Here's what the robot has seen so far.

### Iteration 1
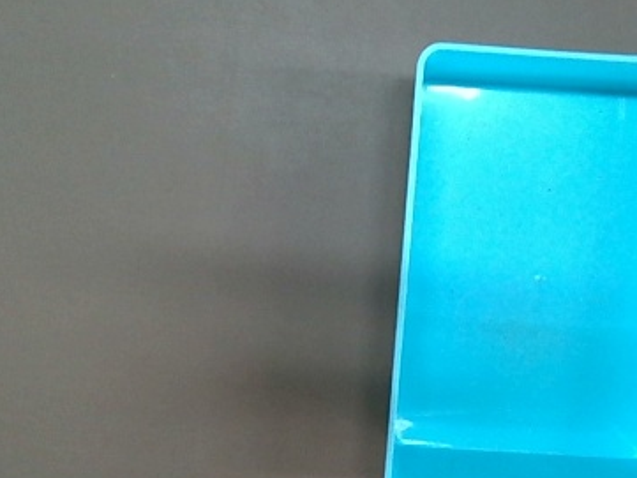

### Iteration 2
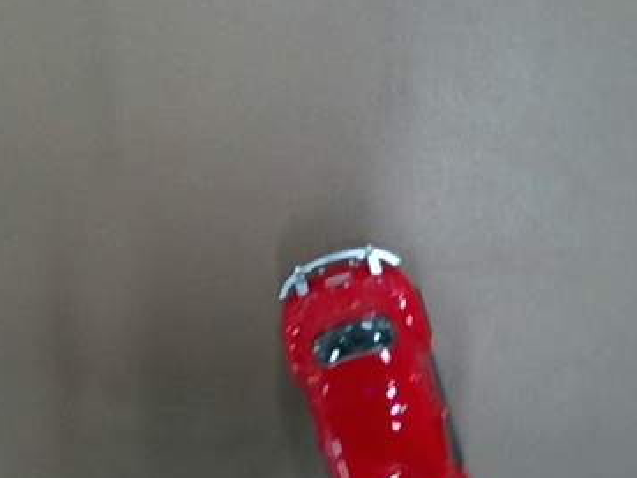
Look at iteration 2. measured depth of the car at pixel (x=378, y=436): 19.9cm
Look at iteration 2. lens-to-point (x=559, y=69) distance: 22.2cm
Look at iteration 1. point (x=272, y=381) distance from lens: 56.6cm
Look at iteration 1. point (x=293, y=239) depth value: 55.1cm
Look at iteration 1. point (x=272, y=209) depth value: 54.9cm
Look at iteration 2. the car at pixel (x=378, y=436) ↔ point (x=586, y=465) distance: 8.3cm
